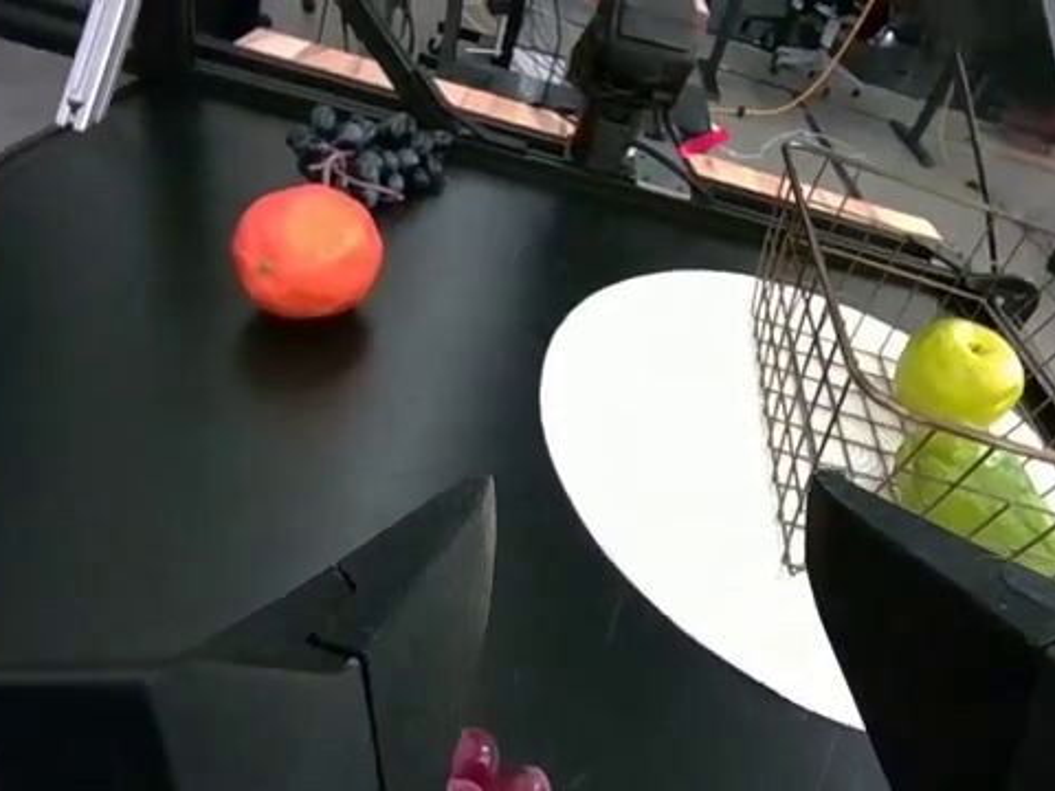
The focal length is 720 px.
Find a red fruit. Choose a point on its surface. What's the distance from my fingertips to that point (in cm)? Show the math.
Where the fingertips would meet: at (666, 511), depth ≈ 10.9 cm
Red fruit: at (306, 242), depth ≈ 35.6 cm
Forward = object depth - fingertip depth = 35.6 - 10.9 = 24.7 cm
Right of the fingertips ≈ -15.6 cm
Down from the fingertips ≈ -9.2 cm
Straight-line distance = sqrt(forward^2 + right^2 + down^2) = sqrt(24.7^2 + (-15.6)^2 + (-9.2)^2) = 30.6 cm
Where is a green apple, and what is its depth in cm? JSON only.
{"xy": [961, 365], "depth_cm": 43.6}
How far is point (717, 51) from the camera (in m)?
4.03
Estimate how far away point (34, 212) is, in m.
0.40
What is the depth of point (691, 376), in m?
0.45
